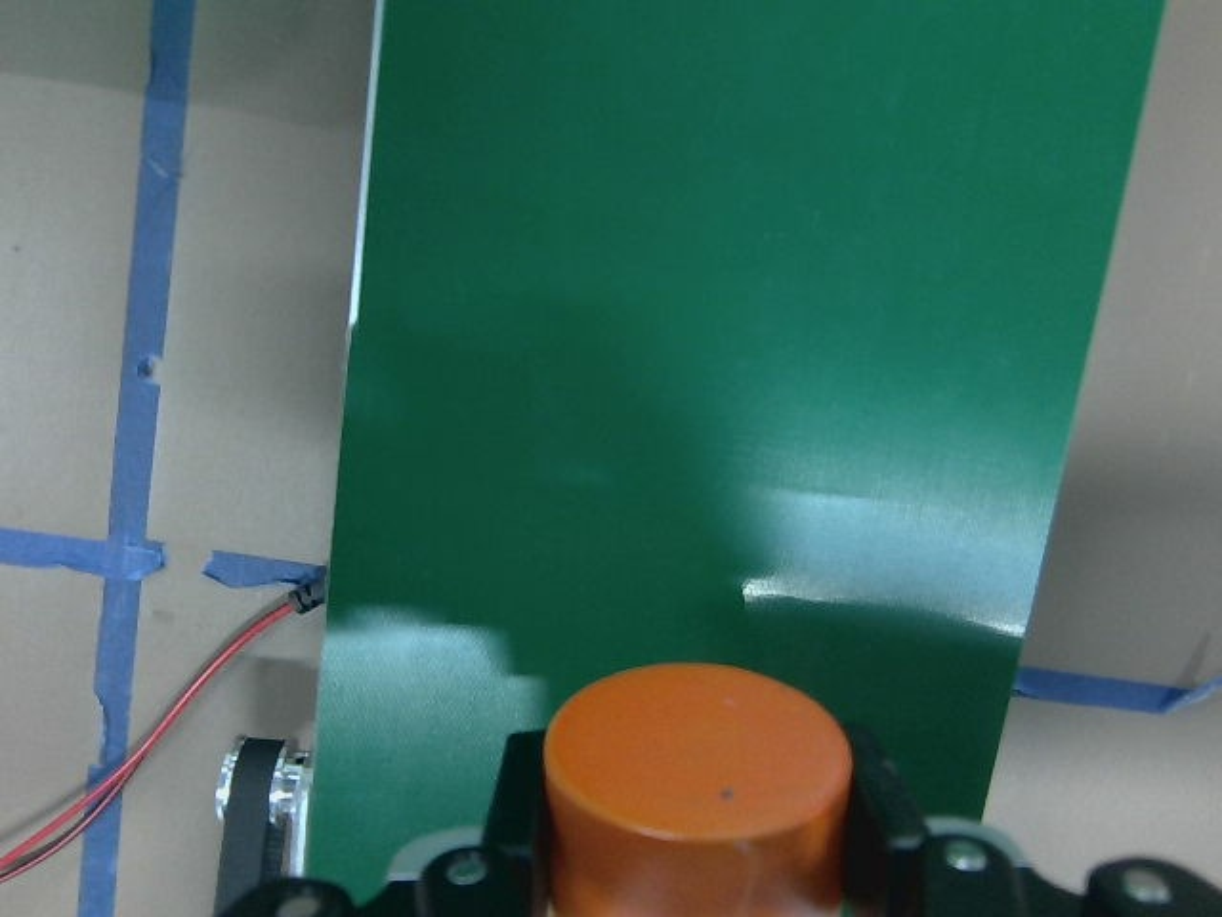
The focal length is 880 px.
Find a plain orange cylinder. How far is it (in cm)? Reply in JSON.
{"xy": [697, 774], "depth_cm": 12.7}
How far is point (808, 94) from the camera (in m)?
0.169
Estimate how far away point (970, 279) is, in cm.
17.8
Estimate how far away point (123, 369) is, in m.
0.235
